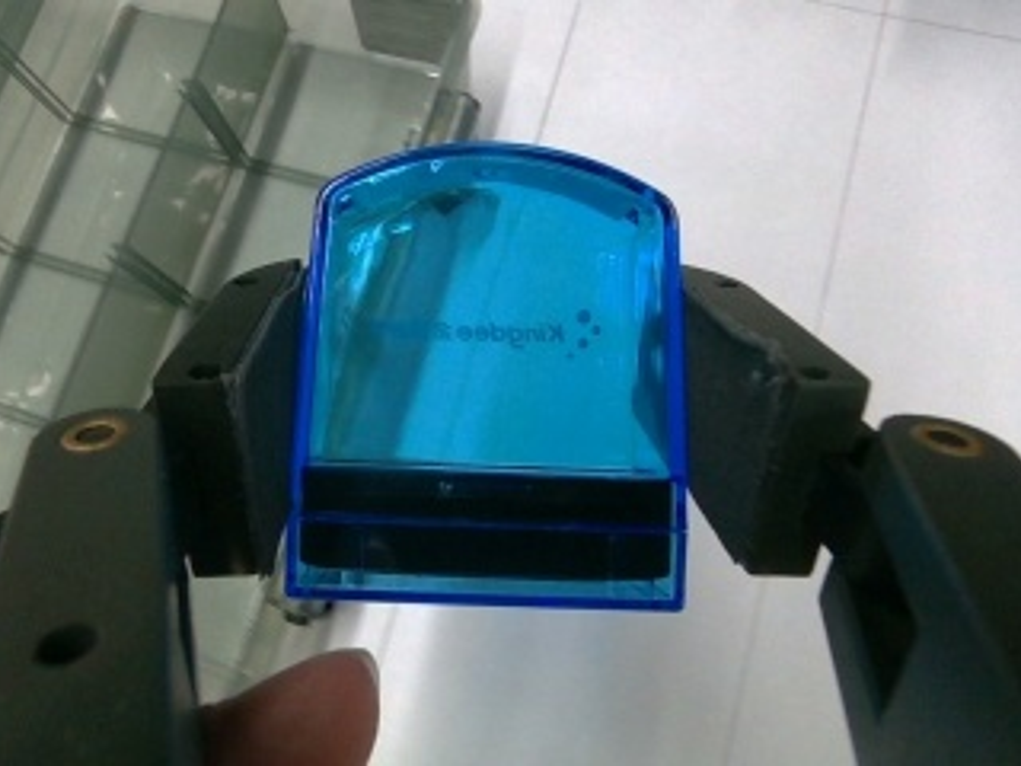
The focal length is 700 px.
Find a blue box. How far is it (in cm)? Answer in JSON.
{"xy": [492, 448], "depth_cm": 8.9}
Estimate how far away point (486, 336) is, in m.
0.091
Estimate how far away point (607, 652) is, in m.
0.183
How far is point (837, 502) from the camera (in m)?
0.078
